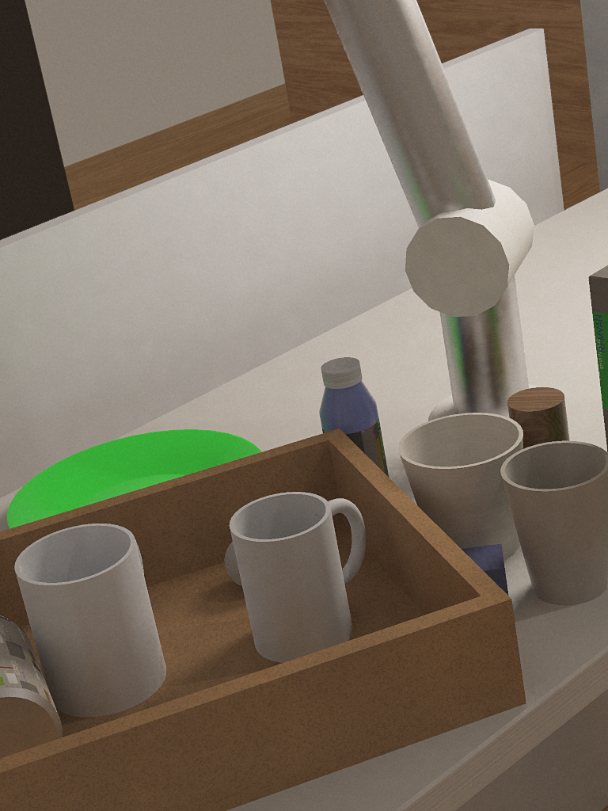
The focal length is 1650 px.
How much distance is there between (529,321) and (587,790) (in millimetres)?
944

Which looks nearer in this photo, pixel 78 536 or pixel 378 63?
pixel 78 536

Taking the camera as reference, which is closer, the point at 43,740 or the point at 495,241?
the point at 43,740

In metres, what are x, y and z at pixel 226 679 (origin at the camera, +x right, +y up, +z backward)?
(-0.051, -0.181, -1.090)

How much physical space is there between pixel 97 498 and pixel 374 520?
0.988 ft

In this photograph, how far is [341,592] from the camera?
109.7 cm

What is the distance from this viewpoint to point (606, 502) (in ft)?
3.56

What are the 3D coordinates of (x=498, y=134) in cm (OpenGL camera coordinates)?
(22.4, 31.3, -190.1)

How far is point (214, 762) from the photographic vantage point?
95.2 centimetres

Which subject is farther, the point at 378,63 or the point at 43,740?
the point at 378,63

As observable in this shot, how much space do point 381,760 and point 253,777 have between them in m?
0.08

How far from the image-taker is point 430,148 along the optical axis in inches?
48.14

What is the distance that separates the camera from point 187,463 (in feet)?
4.59

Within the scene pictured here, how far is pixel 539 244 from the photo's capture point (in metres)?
1.78

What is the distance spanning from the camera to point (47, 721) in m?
1.00

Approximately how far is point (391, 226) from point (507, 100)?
227 millimetres

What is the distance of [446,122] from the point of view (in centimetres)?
122.1
